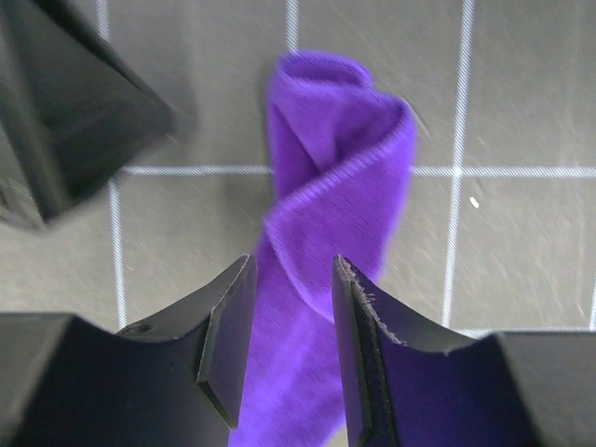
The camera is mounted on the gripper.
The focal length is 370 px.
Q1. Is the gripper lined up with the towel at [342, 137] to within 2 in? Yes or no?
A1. Yes

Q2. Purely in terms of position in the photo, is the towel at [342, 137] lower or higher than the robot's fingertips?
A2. The towel at [342, 137] is higher in the photo.

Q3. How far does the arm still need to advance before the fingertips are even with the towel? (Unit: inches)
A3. 3.0 in ahead.

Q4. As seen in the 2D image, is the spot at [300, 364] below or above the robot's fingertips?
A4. The spot at [300, 364] appears below the robot's fingertips in the 2D image.

